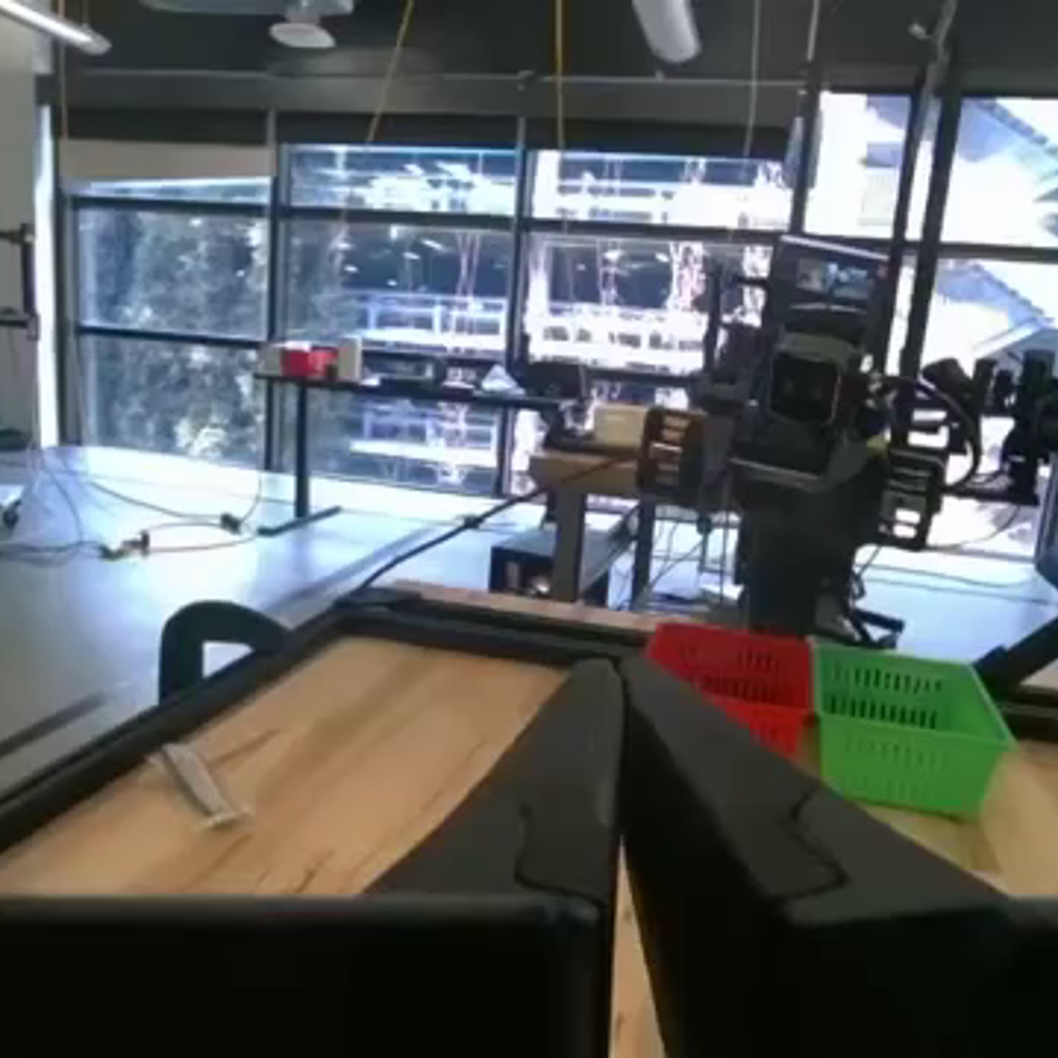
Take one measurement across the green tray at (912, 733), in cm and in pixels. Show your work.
Physical size ≈ 10.7 cm
Edges: (821, 718), (1010, 748)
Size in the image = √((1010 − 821)² + (748 − 718)²) = 191 px
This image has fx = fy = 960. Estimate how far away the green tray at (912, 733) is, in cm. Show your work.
Distance = focal length × physical size / size in the image = 960 × 10.7 / 191 = 53.8 cm
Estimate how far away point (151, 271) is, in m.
5.33
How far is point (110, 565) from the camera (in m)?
4.07
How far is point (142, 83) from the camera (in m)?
5.19
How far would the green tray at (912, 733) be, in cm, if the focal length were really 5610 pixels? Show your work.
Distance = focal length × physical size / size in the image = 5610 × 10.7 / 191 = 314.3 cm
